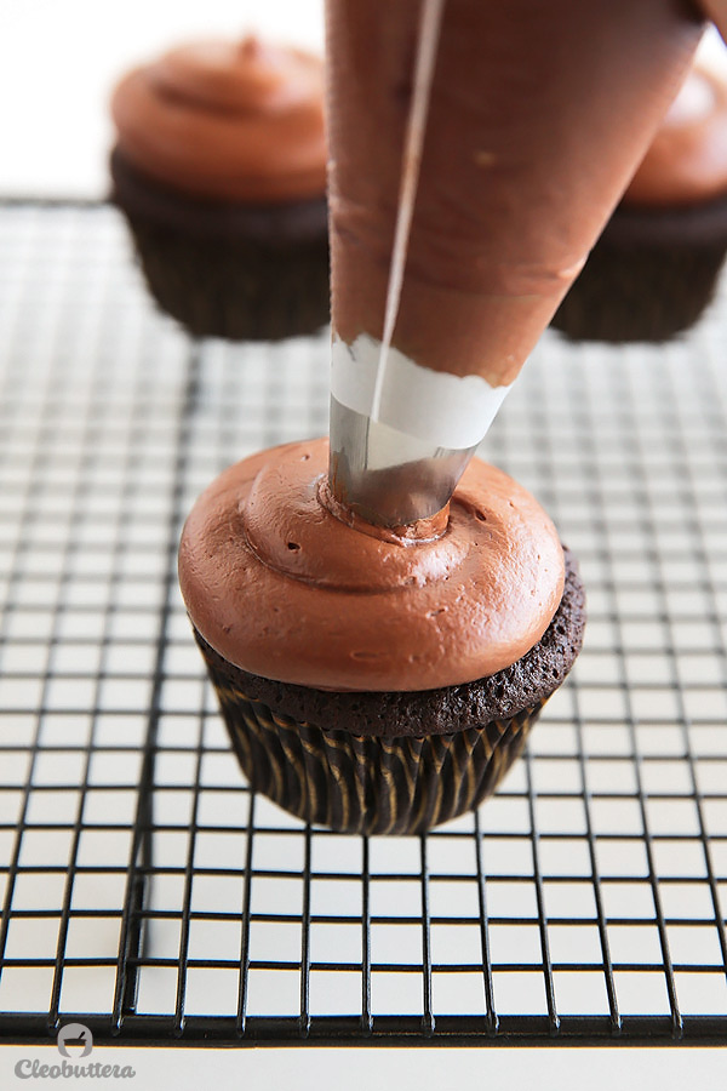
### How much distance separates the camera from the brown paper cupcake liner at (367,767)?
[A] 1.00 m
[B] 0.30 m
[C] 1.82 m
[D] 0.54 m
[B] 0.30 m

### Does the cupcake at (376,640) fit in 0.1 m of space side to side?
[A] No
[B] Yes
[B] Yes

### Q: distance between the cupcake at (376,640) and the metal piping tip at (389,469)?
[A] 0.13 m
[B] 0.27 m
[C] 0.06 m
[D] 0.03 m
[D] 0.03 m

